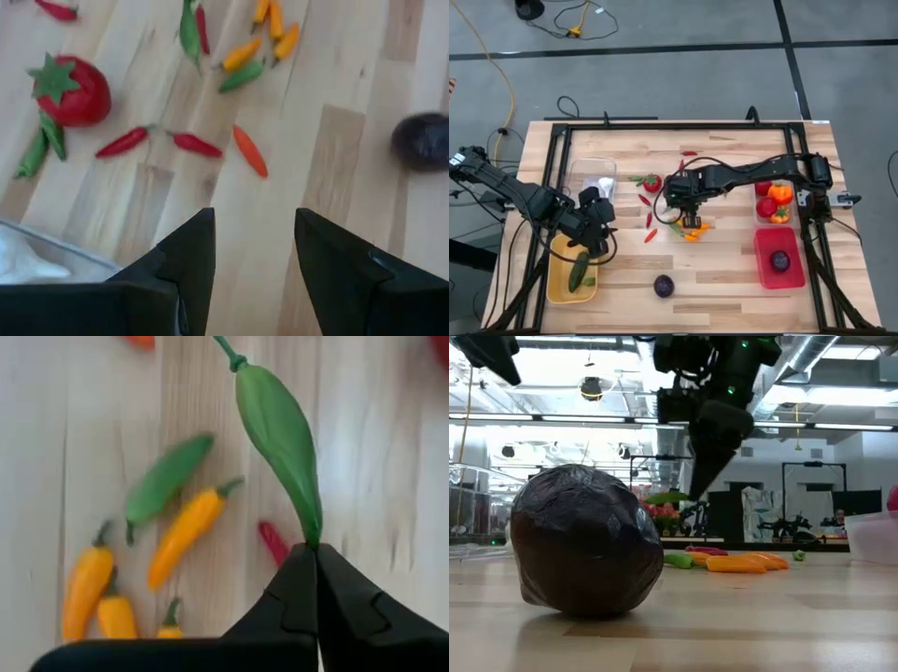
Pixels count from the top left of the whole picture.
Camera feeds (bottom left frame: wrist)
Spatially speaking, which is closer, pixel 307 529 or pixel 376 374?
pixel 307 529

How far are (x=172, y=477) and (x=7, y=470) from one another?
3.12 inches

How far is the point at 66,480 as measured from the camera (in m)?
0.188

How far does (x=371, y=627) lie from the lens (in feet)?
0.193

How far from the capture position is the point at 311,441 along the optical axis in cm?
10.8

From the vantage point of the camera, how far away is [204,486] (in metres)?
0.184

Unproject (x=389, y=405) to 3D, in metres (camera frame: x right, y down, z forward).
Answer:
(0.084, -0.050, 0.177)

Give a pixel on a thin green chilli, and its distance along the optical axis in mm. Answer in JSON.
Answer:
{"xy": [281, 427], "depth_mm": 106}

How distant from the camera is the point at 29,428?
7.38 inches

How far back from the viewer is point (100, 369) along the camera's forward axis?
18.4 cm

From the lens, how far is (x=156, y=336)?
18.2cm

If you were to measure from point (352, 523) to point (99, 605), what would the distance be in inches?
5.03

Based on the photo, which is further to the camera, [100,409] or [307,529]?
[100,409]

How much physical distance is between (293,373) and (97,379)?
95 mm

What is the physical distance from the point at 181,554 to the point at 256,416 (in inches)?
3.57

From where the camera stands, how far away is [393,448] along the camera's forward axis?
0.178m

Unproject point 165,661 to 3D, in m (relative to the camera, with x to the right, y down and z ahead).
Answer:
(-0.006, 0.015, 0.037)

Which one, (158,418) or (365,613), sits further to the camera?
(158,418)
